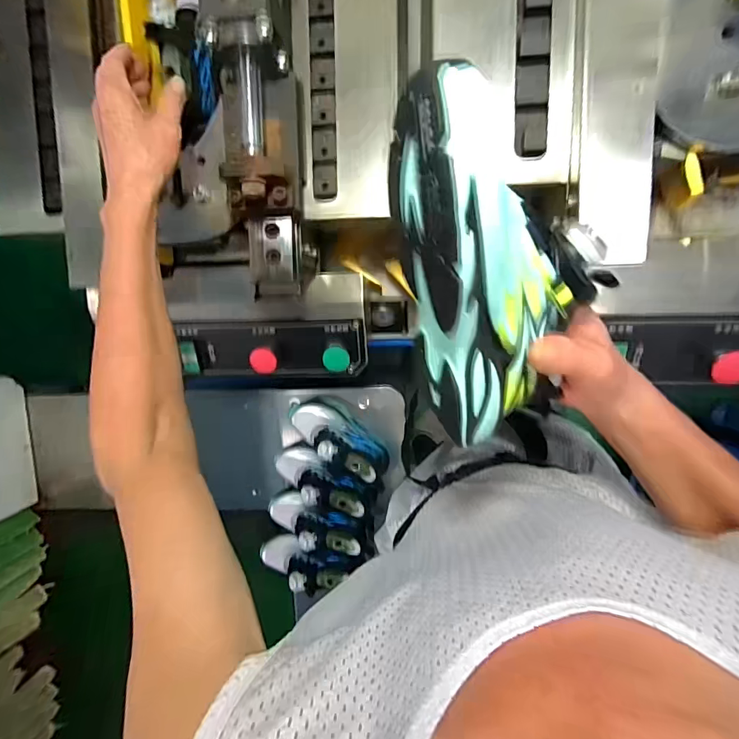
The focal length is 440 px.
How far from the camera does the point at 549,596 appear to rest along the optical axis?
0.815ft

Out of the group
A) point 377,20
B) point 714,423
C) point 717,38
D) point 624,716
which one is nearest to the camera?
point 624,716

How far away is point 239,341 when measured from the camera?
69.0cm

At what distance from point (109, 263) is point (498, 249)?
0.334 metres

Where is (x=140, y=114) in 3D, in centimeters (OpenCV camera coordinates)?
(-20.6, -22.9, 39.5)

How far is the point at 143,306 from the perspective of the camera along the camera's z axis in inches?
15.20

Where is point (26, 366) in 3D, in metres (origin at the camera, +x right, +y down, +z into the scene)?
(-1.382, -0.010, 1.772)

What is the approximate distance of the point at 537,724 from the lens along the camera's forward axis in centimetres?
18.9

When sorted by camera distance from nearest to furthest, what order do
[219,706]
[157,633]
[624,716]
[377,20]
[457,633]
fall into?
[624,716]
[219,706]
[457,633]
[157,633]
[377,20]

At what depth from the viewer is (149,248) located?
403 millimetres

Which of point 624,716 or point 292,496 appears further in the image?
point 292,496

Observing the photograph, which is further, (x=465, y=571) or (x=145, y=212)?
(x=145, y=212)

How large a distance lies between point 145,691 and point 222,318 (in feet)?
1.661

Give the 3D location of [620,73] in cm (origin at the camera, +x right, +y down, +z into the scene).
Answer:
(20.5, -24.2, 36.0)

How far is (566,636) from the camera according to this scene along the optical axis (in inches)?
8.80

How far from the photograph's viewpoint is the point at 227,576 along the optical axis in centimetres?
29.9

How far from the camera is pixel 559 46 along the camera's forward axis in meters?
0.381

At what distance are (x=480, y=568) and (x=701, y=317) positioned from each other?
381 millimetres

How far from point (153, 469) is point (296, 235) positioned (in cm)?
31.7

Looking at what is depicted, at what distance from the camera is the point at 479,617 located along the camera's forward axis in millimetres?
252

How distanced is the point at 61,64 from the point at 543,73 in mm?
538

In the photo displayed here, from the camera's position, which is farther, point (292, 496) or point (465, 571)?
point (292, 496)

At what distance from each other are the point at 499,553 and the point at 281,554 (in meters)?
0.584
